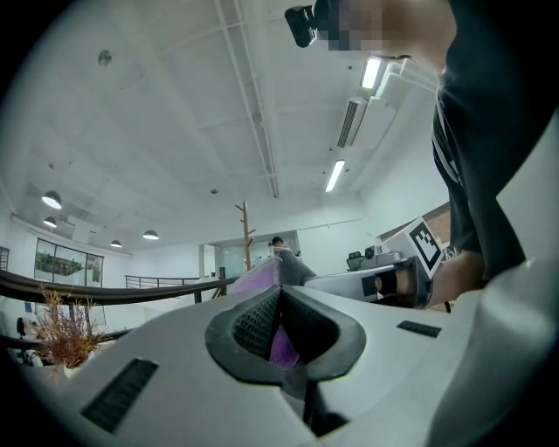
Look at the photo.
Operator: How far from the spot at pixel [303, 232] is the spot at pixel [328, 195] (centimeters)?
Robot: 160.2
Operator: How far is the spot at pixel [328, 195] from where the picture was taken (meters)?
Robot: 4.446
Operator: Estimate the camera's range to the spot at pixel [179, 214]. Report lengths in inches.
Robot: 170.2
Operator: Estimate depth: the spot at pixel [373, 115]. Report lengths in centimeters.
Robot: 140.1
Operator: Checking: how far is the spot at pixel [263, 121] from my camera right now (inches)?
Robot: 74.8
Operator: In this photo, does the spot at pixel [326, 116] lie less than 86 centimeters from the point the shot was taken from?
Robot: No.
